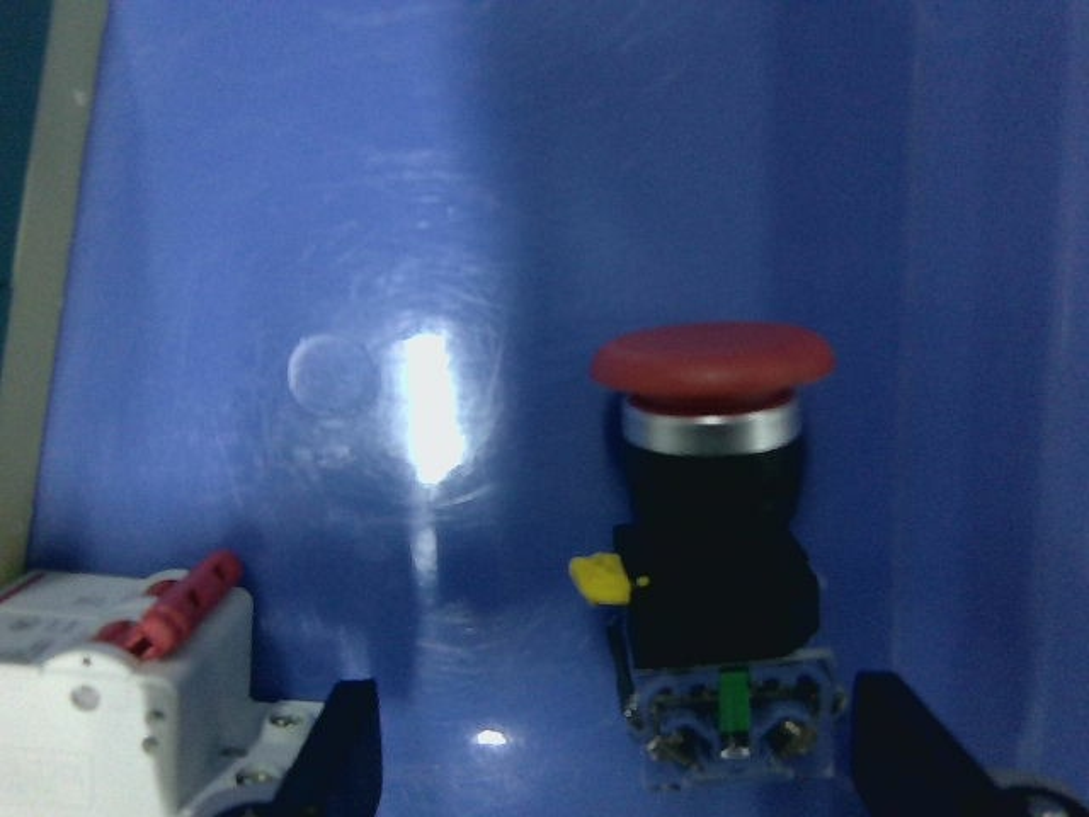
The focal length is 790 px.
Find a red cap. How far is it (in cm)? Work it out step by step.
Pixel: (693, 366)
Edge pixels: (592, 367), (832, 367)
Apparent span = 832 - 592 = 240 px
True span ≈ 3.8 cm
Distance = focal length * true span / apparent span = 790 * 3.8 / 240 = 12.5 cm
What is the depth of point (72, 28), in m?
0.13
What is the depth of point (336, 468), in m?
0.15
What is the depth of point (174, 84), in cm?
13.9
